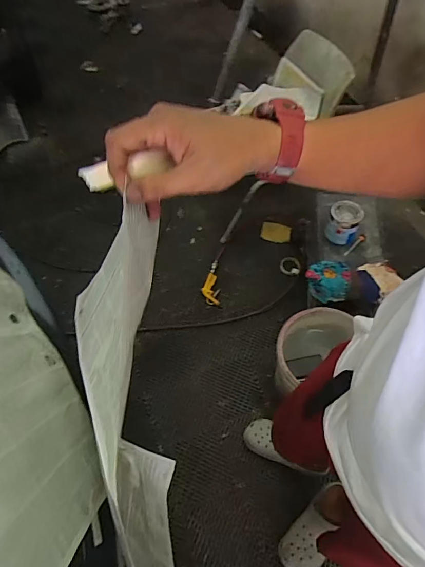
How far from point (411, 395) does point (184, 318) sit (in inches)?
50.88

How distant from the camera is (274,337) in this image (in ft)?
5.048

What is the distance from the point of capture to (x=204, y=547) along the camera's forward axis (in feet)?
3.855

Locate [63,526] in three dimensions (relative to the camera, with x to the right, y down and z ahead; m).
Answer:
(-0.195, 0.318, 0.507)

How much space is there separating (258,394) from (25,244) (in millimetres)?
1175

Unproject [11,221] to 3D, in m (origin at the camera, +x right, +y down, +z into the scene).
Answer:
(-1.202, -0.372, 2.309)

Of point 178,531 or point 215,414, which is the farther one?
point 215,414

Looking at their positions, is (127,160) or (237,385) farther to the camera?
(237,385)

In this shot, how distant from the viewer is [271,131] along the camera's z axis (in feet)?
1.173

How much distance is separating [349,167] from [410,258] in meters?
1.541

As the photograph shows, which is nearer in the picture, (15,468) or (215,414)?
(15,468)

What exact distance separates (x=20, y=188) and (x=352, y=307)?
6.268 feet

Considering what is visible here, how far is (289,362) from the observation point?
126.3cm

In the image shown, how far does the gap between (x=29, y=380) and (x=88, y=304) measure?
0.167m

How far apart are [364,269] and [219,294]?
600 mm

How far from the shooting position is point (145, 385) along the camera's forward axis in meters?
1.411

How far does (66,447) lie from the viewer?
0.590 meters

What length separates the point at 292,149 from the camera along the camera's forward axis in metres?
0.355

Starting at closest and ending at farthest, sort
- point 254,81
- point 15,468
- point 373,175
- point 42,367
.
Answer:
point 373,175
point 15,468
point 42,367
point 254,81

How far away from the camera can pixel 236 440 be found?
4.429 feet

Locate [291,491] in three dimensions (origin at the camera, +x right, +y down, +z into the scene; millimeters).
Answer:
(262, 687, 1279)

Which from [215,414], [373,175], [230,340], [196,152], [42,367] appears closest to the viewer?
[196,152]

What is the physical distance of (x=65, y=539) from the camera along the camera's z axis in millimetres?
499
